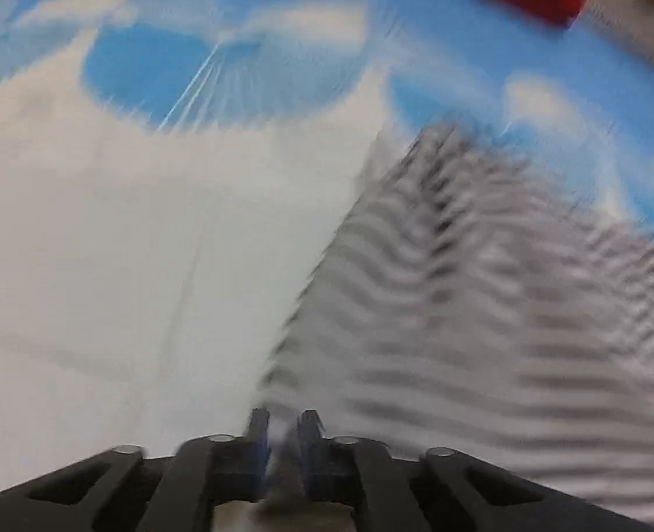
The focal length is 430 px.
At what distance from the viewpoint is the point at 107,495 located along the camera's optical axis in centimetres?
6.4

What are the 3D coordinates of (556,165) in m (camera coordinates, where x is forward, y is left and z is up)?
(0.410, -0.246, 0.112)

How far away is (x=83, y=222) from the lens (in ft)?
0.81

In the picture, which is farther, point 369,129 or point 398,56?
point 398,56

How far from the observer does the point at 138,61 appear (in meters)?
0.35

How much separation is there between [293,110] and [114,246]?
0.18 meters

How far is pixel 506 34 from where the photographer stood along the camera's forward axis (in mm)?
594

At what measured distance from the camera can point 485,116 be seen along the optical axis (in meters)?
0.42

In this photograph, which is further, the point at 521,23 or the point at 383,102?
the point at 521,23

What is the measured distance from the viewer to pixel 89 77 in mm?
325

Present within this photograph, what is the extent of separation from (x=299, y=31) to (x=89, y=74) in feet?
0.72

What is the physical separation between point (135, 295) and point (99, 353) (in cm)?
4.0

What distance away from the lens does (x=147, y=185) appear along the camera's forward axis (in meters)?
0.27

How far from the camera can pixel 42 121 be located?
0.29 metres

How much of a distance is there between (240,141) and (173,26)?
0.20 meters

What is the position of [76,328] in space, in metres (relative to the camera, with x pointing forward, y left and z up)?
(0.211, 0.139, -0.032)

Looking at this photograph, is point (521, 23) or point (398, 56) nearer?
point (398, 56)
